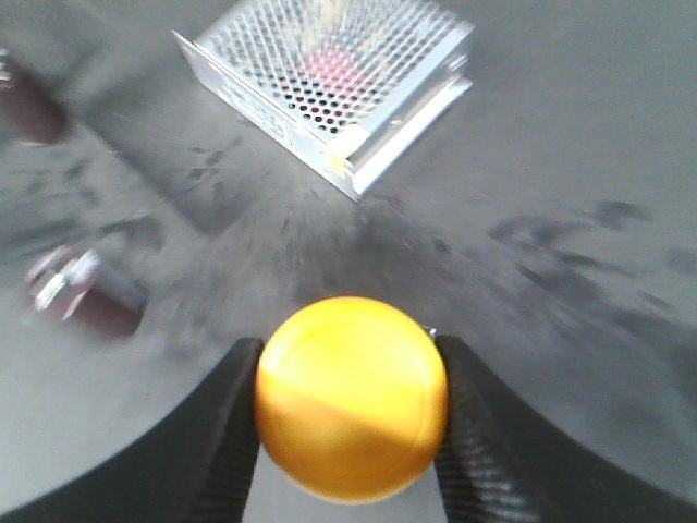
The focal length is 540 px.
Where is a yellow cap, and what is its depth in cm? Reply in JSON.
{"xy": [352, 386], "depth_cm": 10.2}
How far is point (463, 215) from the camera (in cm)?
31.1
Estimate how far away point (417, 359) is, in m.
0.105
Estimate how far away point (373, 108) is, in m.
0.303
